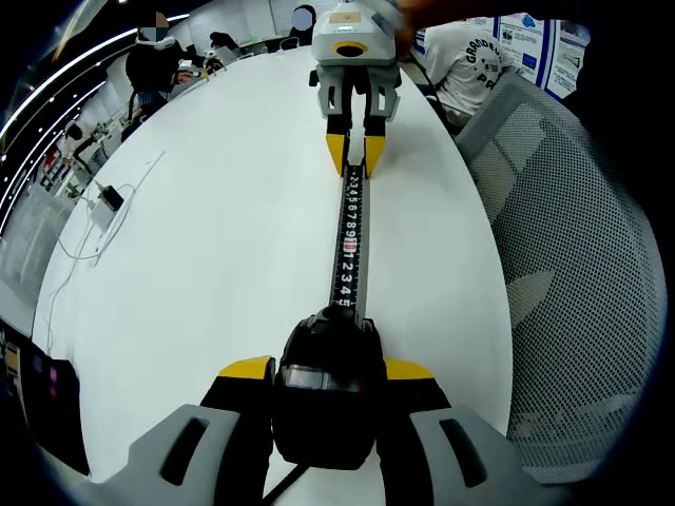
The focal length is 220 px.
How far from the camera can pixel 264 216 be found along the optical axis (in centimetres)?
23.0

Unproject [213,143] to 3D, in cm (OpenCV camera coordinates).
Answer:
(-22.3, -21.4, 34.0)

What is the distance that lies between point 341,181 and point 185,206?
21.7 cm

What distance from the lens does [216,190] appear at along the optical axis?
10.42 inches

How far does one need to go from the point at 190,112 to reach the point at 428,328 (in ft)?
2.76

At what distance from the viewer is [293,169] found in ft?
0.87

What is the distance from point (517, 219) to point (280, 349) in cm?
27.4

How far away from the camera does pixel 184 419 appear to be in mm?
44

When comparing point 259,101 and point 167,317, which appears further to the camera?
point 259,101

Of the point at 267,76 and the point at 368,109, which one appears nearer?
the point at 368,109

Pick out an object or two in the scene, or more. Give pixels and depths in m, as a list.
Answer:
- black tape-measure case (328, 405): 0.070 m

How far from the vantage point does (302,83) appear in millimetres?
468

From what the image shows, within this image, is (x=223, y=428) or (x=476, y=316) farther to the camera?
(x=476, y=316)

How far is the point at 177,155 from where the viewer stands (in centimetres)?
34.8

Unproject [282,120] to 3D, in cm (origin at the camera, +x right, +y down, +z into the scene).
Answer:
(-9.0, -24.9, 34.6)

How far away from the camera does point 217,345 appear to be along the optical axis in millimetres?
166

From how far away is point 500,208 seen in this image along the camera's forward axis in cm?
20.7

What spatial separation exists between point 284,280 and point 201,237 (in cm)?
12.1
